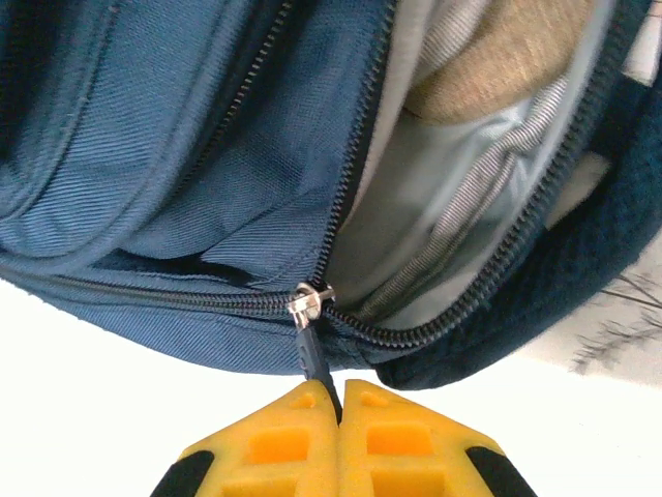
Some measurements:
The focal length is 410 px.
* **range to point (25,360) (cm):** 23.9
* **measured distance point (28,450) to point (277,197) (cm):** 24.4
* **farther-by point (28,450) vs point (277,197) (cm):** 12.2
